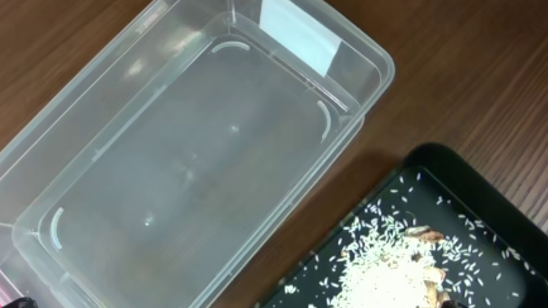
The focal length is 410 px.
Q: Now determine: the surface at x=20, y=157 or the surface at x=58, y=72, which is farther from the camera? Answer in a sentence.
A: Of the surface at x=20, y=157 and the surface at x=58, y=72, the one with the larger depth is the surface at x=58, y=72.
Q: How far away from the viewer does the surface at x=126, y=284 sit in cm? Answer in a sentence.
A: The surface at x=126, y=284 appears at a camera distance of 35.9 centimetres.
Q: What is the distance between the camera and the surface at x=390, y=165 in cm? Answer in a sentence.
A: The estimated depth of the surface at x=390, y=165 from the camera is 40.0 centimetres.
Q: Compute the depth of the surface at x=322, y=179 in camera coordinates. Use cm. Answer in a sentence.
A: The photo places the surface at x=322, y=179 at a depth of 39.4 centimetres.
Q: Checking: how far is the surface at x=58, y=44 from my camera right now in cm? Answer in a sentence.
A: In camera coordinates, the surface at x=58, y=44 has a depth of 42.9 centimetres.
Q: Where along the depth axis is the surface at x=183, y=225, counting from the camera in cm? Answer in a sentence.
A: The distance between the camera and the surface at x=183, y=225 comes out to 37.6 centimetres.
